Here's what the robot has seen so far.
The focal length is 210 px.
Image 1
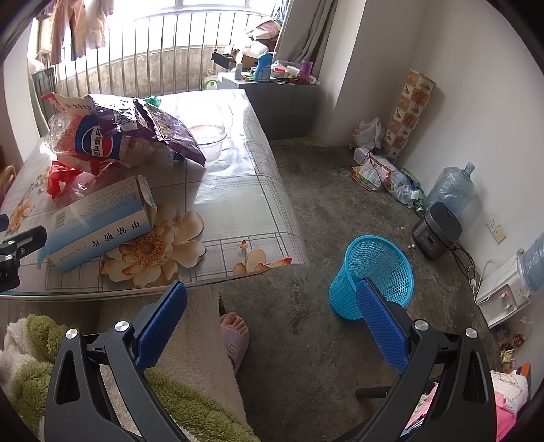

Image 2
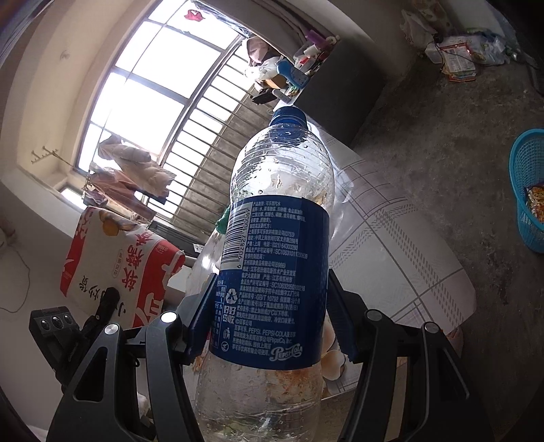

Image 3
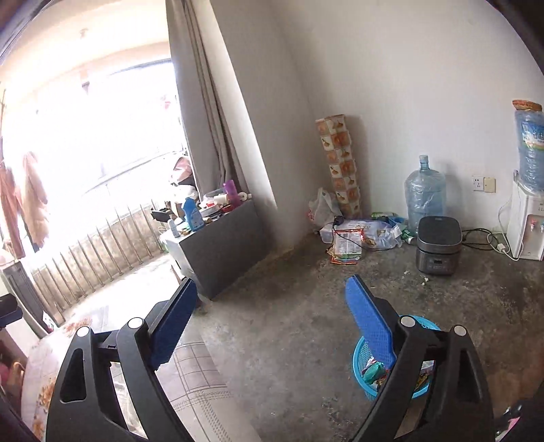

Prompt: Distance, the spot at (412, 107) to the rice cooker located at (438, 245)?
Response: 83.5 cm

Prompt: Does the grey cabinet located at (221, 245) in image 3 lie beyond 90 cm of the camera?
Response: yes

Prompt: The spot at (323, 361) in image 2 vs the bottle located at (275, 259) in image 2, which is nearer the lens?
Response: the bottle located at (275, 259) in image 2

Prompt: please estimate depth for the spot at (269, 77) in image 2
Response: 129.5 cm

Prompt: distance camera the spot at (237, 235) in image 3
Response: 128.7 cm

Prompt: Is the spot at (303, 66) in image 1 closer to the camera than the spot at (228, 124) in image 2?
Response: yes

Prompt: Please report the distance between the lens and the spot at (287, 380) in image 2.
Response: 6.9 cm

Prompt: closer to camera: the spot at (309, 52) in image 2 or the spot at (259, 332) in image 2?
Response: the spot at (259, 332) in image 2

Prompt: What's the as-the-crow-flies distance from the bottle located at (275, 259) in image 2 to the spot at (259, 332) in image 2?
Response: 3.0 cm

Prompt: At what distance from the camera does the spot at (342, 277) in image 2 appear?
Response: 18.4 cm

